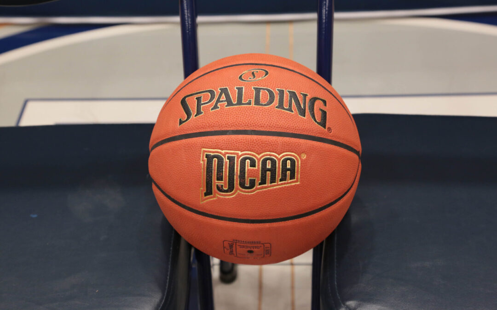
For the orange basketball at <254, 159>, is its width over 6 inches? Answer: yes
